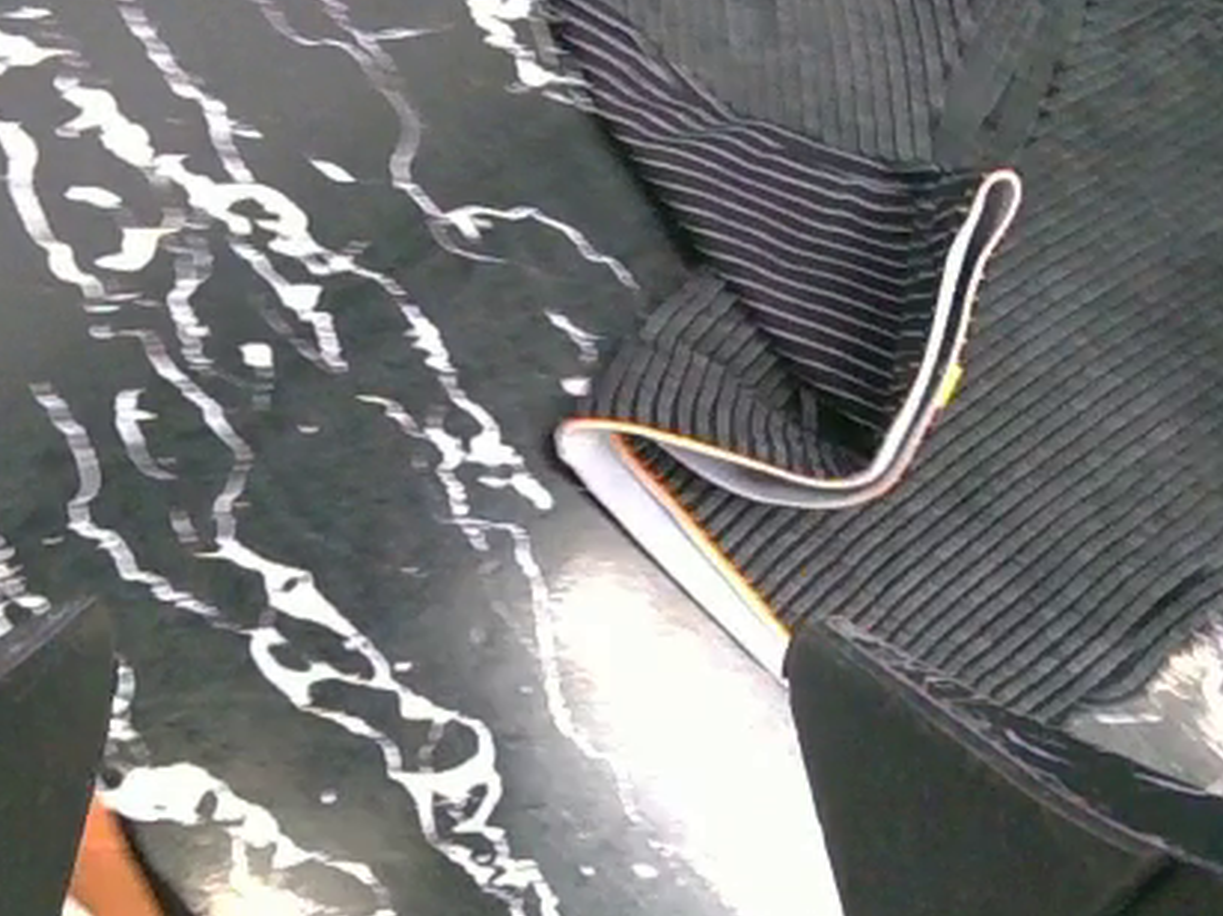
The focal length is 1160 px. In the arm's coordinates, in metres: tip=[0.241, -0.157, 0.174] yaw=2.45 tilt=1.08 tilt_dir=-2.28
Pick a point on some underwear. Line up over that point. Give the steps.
Underwear: pixel (1176, 319)
Spot straight below the gripper: (436, 695)
Offset right in the picture ≈ 0.216 m
Offset up in the picture ≈ 0.111 m
Picture right, in the arm's axes = (cos(yaw), sin(yaw)) = (cos(2.45), sin(2.45)) = (-0.770, 0.638)
Picture up, in the arm's axes = (-sin(yaw), cos(yaw)) = (-0.638, -0.770)
Move = offset right · picture right + offset up · picture up = 0.216 · (-0.770, 0.638) + 0.111 · (-0.638, -0.770) = (-0.237, 0.052) m
Goal = tip + move = (0.241, -0.157) + (-0.237, 0.052) = (0.004, -0.105) m
Length of the move = √((-0.237)² + 0.052²) = 0.243 m
Lined up before moving (within 0.02 m)? 0.243 ≥ 0.02, so no
